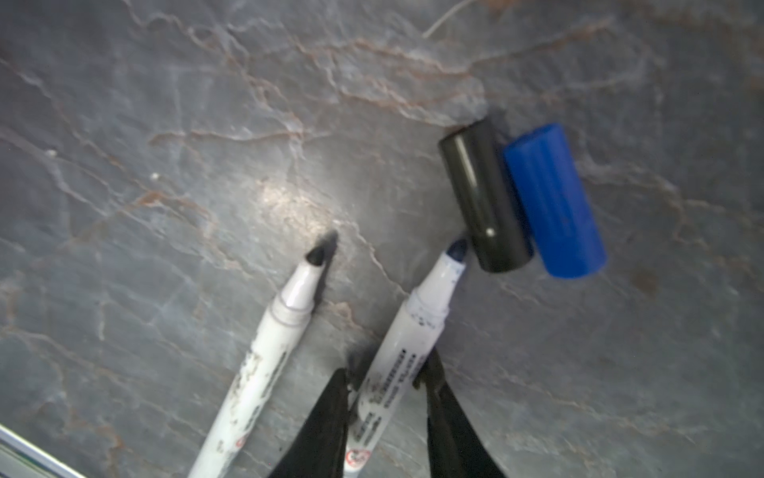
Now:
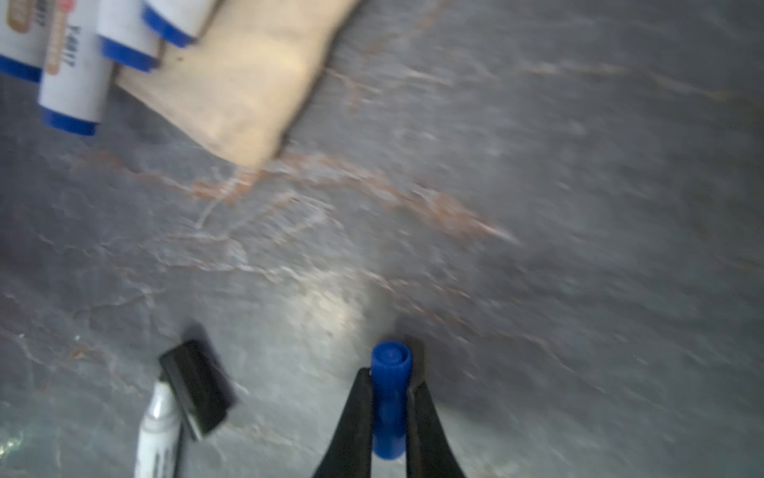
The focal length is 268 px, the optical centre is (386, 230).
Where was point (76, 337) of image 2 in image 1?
[153, 175]
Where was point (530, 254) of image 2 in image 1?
out of view
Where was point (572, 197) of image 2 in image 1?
out of view
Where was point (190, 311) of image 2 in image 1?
[362, 174]
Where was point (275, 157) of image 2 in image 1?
out of view
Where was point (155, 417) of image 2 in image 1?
[289, 306]
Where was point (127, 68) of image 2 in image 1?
out of view
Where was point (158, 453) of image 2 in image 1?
[286, 351]
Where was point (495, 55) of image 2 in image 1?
out of view
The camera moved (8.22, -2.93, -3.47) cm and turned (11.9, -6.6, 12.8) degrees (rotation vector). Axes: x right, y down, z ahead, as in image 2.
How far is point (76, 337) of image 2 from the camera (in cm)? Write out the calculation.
In image 1: (153, 175)
Lens distortion: small
Corrected for the turn = (153, 175) rotated by (-11.9, 6.6, -12.8) degrees = (203, 278)
Shift in x = 203 − 76 = 127 px
Pixels from centre = 203 − 386 = -183 px
Depth = (focal length × move right − pixels from centre × move ahead) ÷ shift = (268 × 8.22 − (-183) × (-3.47)) ÷ 127 = (2202.96 − 635.01) ÷ 127 = 1567.95 ÷ 127 = 12.3 cm
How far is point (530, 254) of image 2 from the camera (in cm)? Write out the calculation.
In image 1: out of view, so can't triangulate
Estimated depth ≈ 8.9 cm
